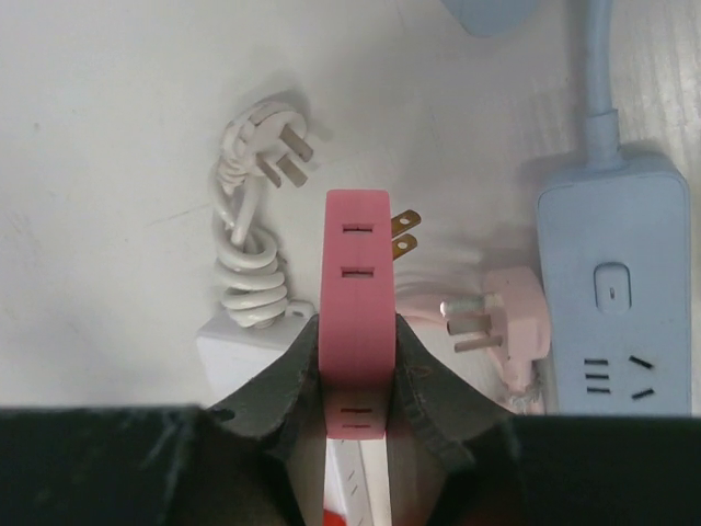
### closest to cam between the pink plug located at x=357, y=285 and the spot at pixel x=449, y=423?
Comparing the pink plug located at x=357, y=285 and the spot at pixel x=449, y=423, the smaller distance from the camera belongs to the spot at pixel x=449, y=423.

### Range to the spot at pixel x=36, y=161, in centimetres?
The camera sees the spot at pixel x=36, y=161 at a depth of 30.2cm.

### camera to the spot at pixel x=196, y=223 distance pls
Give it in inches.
From the lens, the spot at pixel x=196, y=223 is about 10.4in away.

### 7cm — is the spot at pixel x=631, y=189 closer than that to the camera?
no

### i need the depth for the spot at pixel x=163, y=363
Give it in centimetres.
The spot at pixel x=163, y=363 lies at roughly 33.7cm from the camera.

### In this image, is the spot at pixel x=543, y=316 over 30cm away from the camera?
no

